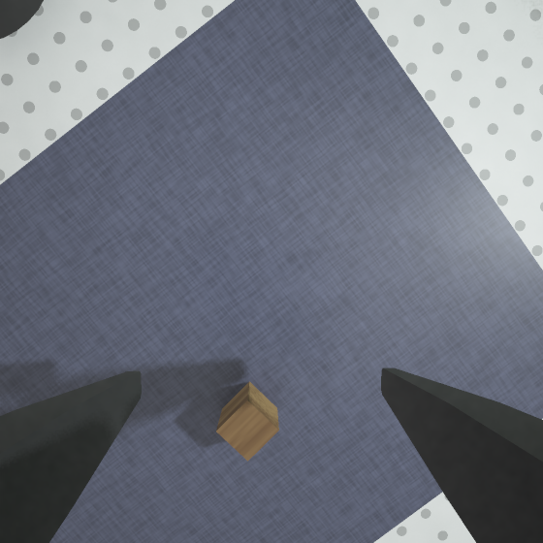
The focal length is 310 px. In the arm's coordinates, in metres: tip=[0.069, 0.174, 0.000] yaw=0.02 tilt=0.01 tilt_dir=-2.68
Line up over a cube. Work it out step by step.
Cube: at (248, 421)
Spot straight below the gripper: (263, 343)
Error right in the image ≈ -0.008 m
Error up in the image ≈ -0.033 m
Image right, in the arm's axes = (cos(yaw), sin(yaw)) = (cos(0.02), sin(0.02)) = (1.000, 0.020)
Image up, in the arm's axes = (-sin(yaw), cos(yaw)) = (-0.020, 1.000)
Move = error right * image right + error up * image up = -0.008 * (1.000, 0.020) + (-0.033) * (-0.020, 1.000) = (-0.007, -0.033) m
Goal = tip + move = (0.069, 0.174) + (-0.007, -0.033) = (0.062, 0.141) m
Distance to move = sqrt((-0.007)^2 + (-0.033)^2) = 0.034 m
Lined up before moving (within 0.02 m)? 0.034 >= 0.02, so no
